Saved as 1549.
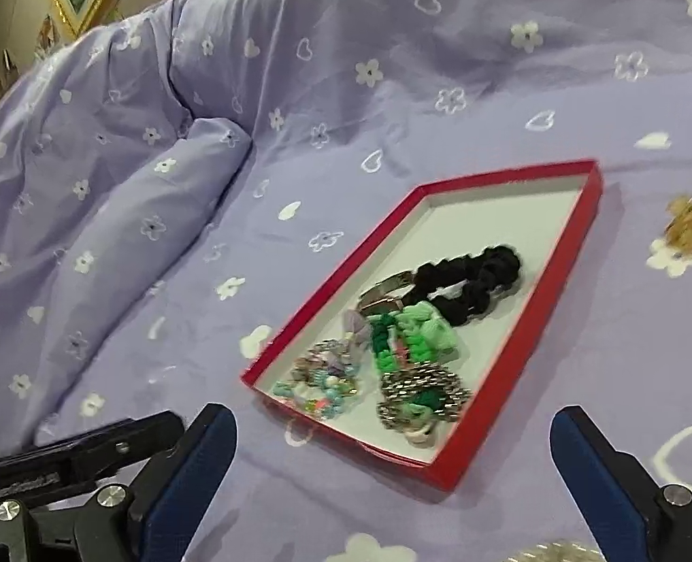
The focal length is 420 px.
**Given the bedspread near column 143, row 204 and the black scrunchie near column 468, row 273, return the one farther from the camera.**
the bedspread

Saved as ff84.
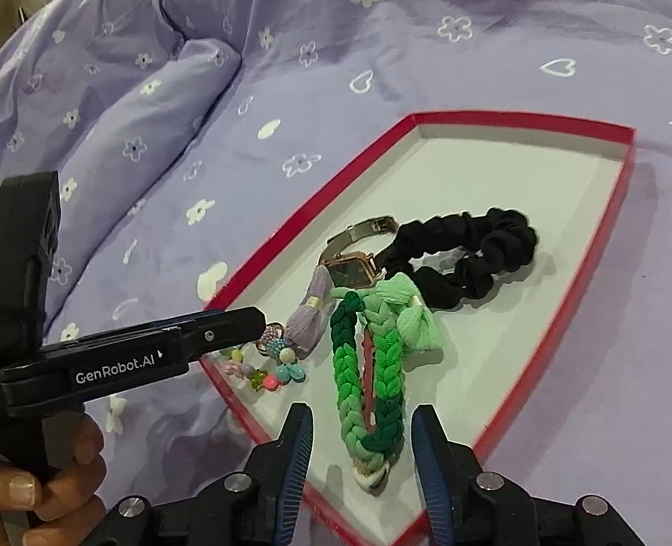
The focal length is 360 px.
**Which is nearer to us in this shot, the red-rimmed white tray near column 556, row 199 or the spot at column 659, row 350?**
the spot at column 659, row 350

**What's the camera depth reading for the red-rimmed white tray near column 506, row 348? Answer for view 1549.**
20.5 cm

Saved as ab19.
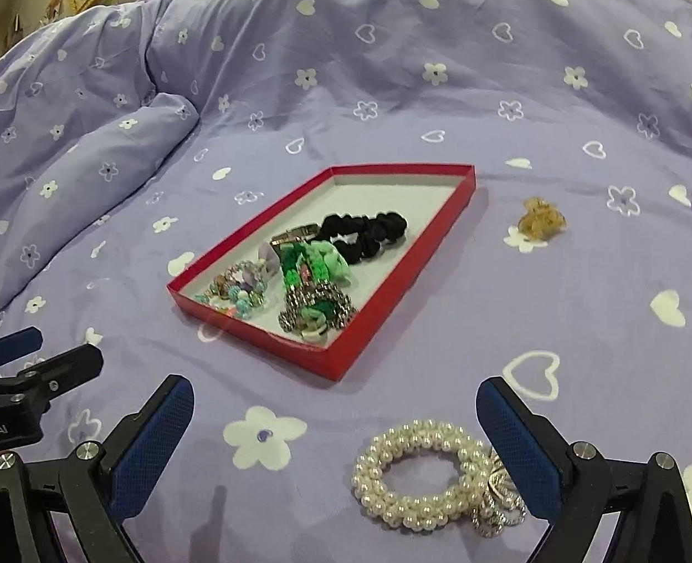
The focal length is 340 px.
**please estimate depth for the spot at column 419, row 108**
51.0 cm

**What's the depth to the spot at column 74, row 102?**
58.3 cm

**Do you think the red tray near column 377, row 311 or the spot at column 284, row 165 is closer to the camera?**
the red tray near column 377, row 311

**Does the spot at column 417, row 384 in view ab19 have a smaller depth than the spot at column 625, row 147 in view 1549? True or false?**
true

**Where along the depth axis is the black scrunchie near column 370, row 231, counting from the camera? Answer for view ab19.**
31.5 cm

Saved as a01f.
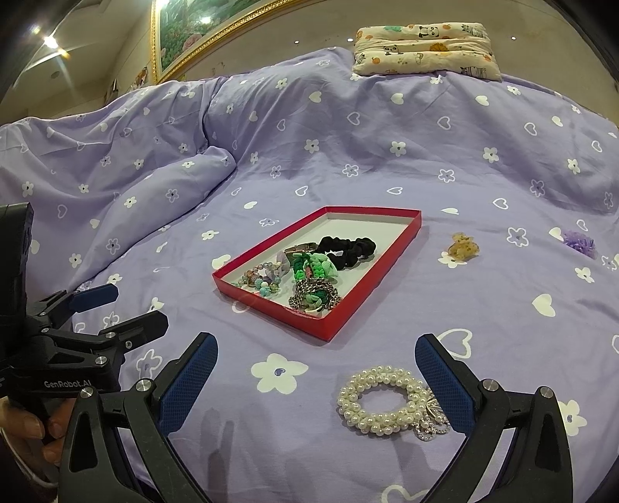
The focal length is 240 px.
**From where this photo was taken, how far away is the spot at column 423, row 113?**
48.2 cm

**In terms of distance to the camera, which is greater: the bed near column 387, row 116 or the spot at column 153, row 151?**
the spot at column 153, row 151

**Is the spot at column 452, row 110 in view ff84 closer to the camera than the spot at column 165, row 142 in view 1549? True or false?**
true

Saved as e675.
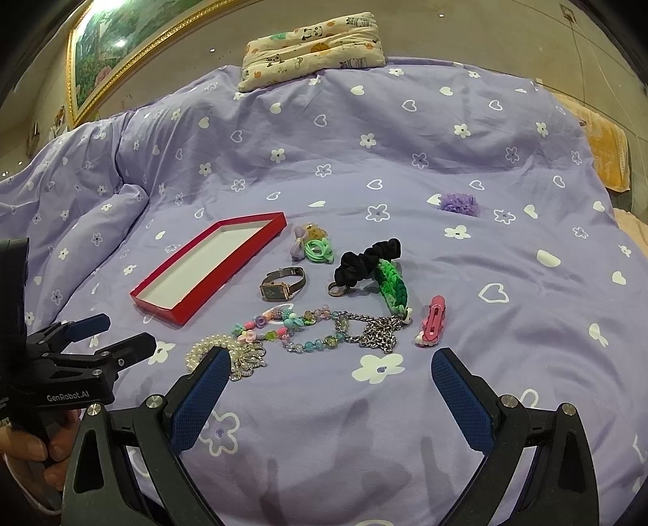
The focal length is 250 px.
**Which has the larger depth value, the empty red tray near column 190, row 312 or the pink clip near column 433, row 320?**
the empty red tray

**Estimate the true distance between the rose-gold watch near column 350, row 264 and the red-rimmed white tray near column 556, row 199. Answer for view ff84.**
14.1 cm

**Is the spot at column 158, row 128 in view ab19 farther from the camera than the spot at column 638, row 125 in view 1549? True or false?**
true

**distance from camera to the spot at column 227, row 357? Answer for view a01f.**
19.5 cm

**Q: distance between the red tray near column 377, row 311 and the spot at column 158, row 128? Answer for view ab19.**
73.4 cm

